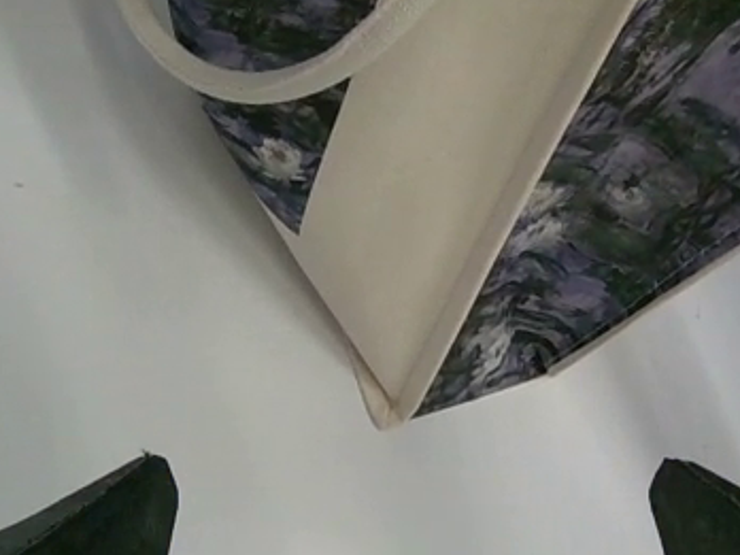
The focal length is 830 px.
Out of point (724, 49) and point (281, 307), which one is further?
point (281, 307)

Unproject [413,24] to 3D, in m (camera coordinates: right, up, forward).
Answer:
(0.017, 0.095, 0.326)

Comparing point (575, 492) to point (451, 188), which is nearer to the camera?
point (451, 188)

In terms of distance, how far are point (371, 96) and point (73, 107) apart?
17.4 centimetres

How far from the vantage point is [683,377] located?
65.0 cm

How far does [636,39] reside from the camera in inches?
12.93

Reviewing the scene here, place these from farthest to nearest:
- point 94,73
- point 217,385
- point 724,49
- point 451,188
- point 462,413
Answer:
point 462,413, point 94,73, point 217,385, point 451,188, point 724,49

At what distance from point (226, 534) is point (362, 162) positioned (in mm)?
185

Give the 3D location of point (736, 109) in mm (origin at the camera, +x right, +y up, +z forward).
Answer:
(149, 68, 336)

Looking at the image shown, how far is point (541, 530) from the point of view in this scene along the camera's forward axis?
1.639 ft

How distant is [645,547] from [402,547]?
20.6 centimetres

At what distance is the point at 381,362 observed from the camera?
45.3 centimetres

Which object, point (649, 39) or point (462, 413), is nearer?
point (649, 39)

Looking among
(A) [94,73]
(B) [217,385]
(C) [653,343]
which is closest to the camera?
(B) [217,385]

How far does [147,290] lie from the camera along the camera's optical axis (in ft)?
1.381

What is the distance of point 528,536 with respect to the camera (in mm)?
492

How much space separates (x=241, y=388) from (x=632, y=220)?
216mm

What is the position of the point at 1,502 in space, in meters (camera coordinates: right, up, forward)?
(-0.152, -0.093, 0.343)

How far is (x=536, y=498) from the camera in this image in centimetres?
50.8

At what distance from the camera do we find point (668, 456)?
60.0 cm

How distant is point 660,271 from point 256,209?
0.739ft

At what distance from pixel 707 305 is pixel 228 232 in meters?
0.452

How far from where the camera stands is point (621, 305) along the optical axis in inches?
18.55
